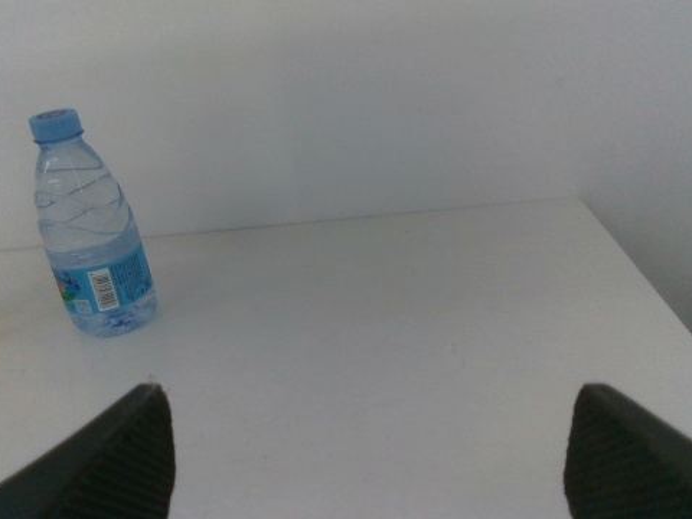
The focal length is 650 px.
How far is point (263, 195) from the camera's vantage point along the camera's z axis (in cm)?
64.7

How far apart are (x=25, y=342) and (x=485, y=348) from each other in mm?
342

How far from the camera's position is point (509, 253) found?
1.849 feet

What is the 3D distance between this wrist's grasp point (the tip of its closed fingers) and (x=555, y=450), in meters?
0.268

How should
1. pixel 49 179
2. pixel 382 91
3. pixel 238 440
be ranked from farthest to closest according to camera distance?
pixel 382 91 > pixel 49 179 > pixel 238 440

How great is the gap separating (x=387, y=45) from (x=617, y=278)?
0.909 ft

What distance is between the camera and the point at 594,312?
1.545ft

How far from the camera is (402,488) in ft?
1.117

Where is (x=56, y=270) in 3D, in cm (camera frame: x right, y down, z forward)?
(-21.0, 0.8, 47.2)

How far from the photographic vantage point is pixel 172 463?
0.117m

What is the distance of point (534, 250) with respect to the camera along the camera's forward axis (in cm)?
56.5

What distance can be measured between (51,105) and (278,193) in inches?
8.87

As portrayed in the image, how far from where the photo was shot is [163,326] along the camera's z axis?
0.501 meters

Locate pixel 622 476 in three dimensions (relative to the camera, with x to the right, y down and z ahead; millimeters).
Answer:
(41, 32, 98)

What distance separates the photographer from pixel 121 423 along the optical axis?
0.320 ft

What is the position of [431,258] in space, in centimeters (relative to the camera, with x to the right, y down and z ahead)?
(7.5, -0.1, 56.7)

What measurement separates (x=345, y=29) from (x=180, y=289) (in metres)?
0.267

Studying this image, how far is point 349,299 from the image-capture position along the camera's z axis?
1.691 ft

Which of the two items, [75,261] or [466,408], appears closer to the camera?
[466,408]

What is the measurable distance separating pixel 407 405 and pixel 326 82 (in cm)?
32.3

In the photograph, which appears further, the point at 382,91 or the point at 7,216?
the point at 7,216

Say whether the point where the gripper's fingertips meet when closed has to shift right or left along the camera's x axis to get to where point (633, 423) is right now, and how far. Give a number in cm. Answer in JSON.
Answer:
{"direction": "right", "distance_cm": 3.8}

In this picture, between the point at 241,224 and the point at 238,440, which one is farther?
the point at 241,224

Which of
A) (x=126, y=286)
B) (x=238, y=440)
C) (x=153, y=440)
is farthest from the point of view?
(x=126, y=286)

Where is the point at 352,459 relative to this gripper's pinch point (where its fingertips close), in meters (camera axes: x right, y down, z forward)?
(-0.001, 0.079, 0.243)

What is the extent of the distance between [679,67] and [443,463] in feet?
1.434

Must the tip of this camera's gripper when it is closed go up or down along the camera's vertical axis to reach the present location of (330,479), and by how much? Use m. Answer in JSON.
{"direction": "down", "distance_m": 0.086}
